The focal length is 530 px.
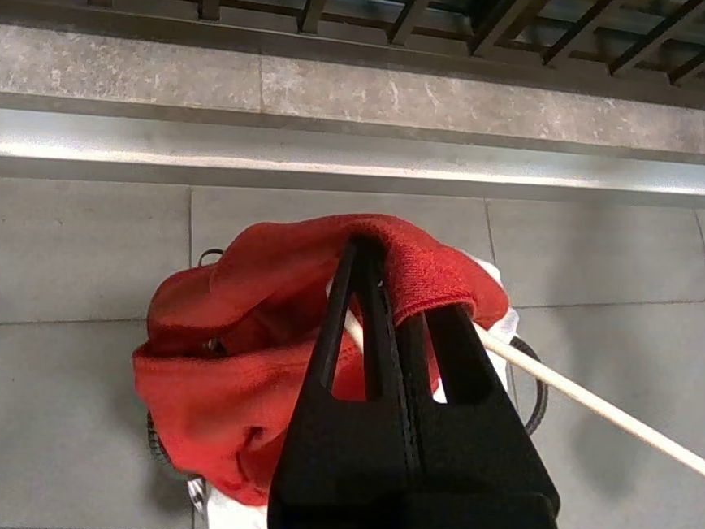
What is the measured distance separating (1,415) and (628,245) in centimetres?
129.3

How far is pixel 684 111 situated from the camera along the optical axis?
0.988 m

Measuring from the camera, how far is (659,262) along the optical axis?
1268mm

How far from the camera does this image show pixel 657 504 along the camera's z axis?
3.528 ft

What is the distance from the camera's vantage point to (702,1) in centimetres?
72.4

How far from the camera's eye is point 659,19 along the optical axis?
31.80 inches

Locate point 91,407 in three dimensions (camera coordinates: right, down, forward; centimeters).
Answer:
(-40.8, 22.3, 81.7)

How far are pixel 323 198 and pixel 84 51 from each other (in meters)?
0.493

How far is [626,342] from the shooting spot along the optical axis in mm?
1172

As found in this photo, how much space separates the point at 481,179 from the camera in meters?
1.061

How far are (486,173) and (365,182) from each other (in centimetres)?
24.3

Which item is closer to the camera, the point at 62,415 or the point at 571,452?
the point at 62,415

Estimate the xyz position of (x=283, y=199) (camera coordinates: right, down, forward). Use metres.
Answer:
(-0.132, -0.124, 1.009)

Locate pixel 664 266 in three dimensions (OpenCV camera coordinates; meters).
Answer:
(0.742, 0.004, 1.272)

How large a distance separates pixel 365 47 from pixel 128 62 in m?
0.315

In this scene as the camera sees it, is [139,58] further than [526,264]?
No

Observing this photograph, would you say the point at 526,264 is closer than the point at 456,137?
No

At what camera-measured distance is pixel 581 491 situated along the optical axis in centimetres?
103.3

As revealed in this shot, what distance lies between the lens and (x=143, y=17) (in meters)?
0.639

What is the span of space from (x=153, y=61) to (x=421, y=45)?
14.59 inches

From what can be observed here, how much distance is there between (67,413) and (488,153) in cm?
82.7
